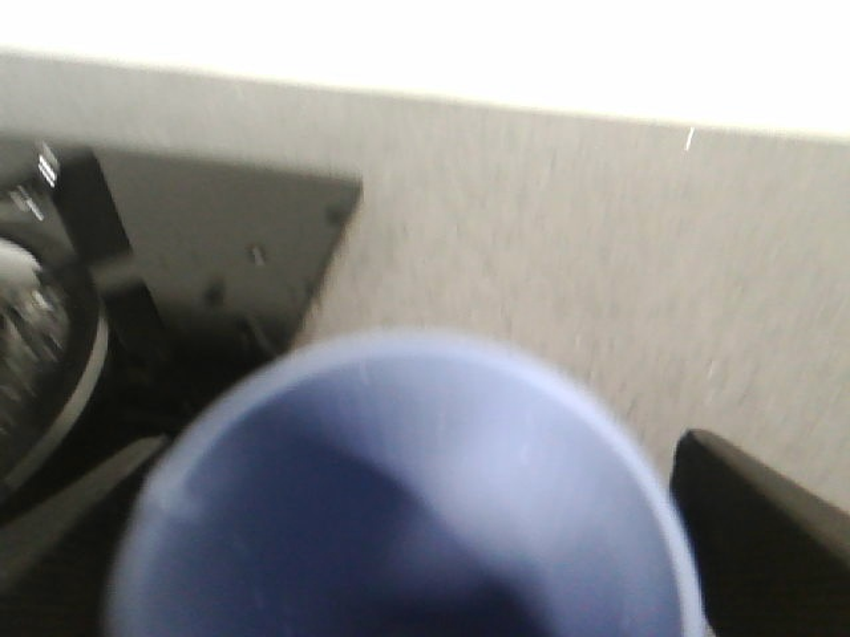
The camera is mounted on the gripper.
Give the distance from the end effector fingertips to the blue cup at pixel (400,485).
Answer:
0.009m
